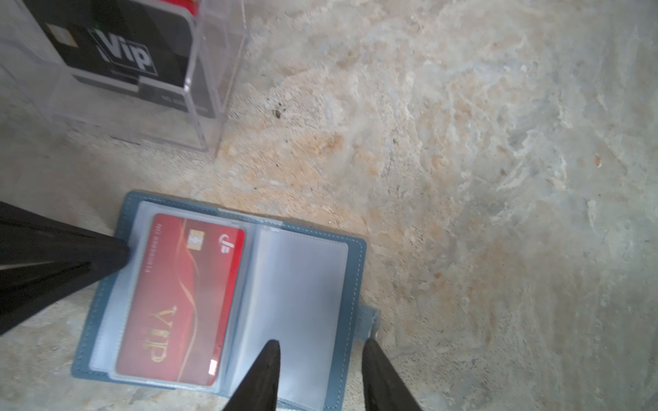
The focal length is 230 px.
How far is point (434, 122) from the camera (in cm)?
17.9
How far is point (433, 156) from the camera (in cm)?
17.6
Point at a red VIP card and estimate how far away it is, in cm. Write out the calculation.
Location: (177, 323)
Endpoints: (135, 292), (229, 311)
Size in the image = sqrt((229 - 135)^2 + (311 - 292)^2) = 96 px
True size: about 5.5 cm
Depth = focal length * true size / size in the image = 230 * 5.5 / 96 = 13.2 cm
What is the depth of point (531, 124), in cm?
18.8
